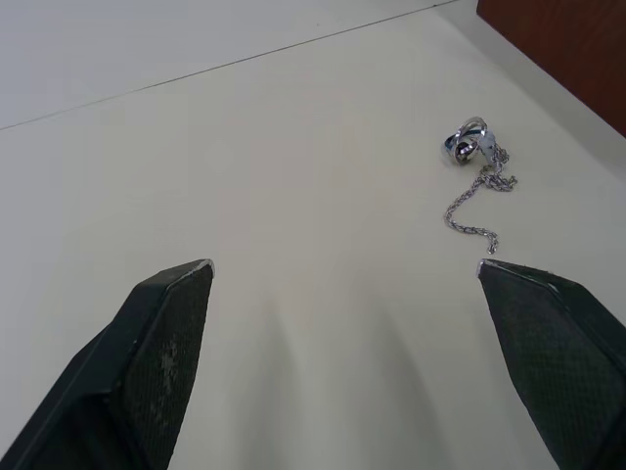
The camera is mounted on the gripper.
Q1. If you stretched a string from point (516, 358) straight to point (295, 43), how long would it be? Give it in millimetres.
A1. About 271 mm

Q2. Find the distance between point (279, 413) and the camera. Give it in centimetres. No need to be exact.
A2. About 13 cm

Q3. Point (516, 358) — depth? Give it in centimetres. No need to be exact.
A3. About 8 cm

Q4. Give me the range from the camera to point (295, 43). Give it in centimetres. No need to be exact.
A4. About 29 cm

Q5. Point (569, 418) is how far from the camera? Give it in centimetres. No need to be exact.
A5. About 7 cm

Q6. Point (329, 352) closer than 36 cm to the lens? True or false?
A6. True

